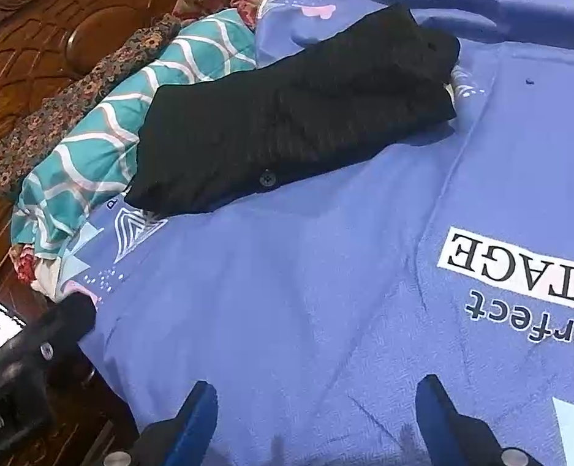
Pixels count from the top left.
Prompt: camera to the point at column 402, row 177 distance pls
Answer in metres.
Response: Roughly 0.312 metres.

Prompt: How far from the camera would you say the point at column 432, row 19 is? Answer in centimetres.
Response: 48.1 centimetres or so.

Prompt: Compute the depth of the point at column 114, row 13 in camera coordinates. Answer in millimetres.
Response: Close to 789 millimetres.

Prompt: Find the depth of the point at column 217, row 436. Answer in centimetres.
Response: The depth is 22.6 centimetres.

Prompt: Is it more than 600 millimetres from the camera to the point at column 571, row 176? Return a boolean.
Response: False

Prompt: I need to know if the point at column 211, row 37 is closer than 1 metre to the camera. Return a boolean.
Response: True

